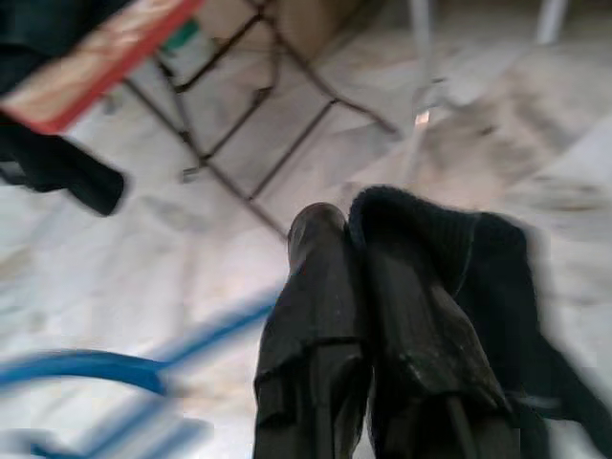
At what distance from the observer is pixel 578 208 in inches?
32.90

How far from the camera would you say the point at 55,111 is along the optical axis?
0.41 meters

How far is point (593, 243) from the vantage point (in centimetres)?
81.1

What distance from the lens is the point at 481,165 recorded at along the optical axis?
931 millimetres

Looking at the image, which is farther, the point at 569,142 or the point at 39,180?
the point at 569,142

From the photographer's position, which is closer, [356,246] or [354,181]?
[356,246]

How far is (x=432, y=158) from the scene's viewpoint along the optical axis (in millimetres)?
983

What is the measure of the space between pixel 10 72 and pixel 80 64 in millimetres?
108

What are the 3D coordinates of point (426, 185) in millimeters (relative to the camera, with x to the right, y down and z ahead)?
(294, -100, 957)

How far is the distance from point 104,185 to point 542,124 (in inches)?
38.77

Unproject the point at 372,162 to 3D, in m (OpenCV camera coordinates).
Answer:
(0.176, -0.170, 1.039)

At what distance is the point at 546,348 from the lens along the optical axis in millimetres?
153

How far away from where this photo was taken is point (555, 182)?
0.86 meters

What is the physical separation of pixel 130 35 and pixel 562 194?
34.83 inches

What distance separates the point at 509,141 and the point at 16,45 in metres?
0.96

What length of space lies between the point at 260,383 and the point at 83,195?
79.5cm

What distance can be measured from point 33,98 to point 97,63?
0.289 ft

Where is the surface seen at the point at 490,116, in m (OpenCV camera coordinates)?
(0.465, -0.278, 0.979)

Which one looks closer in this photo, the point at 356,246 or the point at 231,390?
the point at 356,246

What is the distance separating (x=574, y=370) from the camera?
162 millimetres

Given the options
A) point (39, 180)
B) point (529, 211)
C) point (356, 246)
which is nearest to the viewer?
point (356, 246)

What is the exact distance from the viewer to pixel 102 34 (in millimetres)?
467

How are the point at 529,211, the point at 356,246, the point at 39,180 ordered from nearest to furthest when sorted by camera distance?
1. the point at 356,246
2. the point at 39,180
3. the point at 529,211
